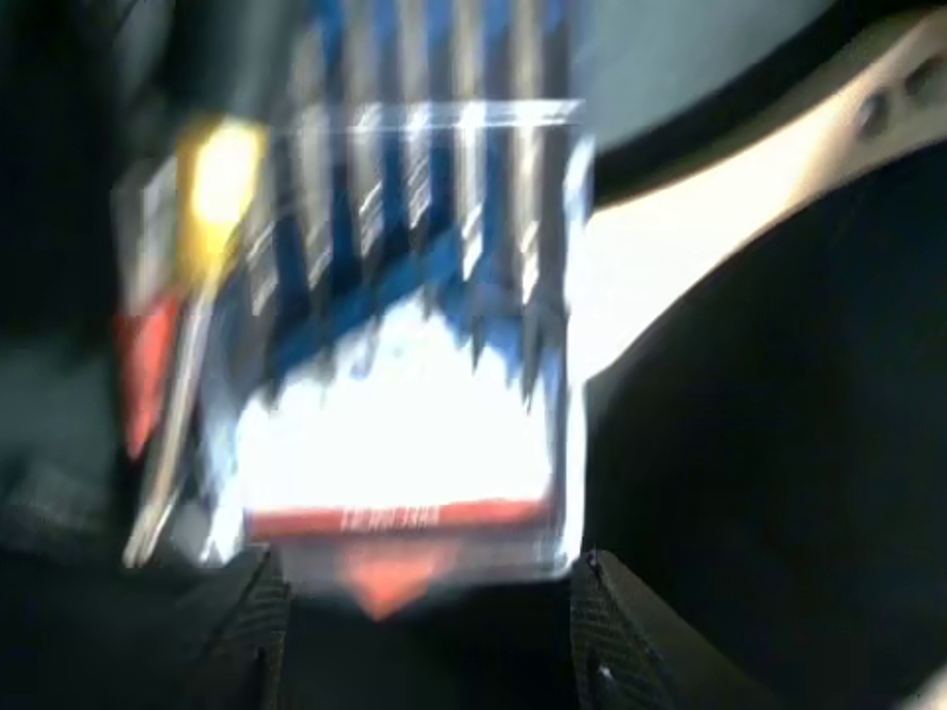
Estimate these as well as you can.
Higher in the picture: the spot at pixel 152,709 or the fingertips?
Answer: the fingertips
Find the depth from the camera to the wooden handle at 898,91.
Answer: 127 mm
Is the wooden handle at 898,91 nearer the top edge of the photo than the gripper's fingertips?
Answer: yes
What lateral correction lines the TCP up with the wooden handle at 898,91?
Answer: 94 mm to the right
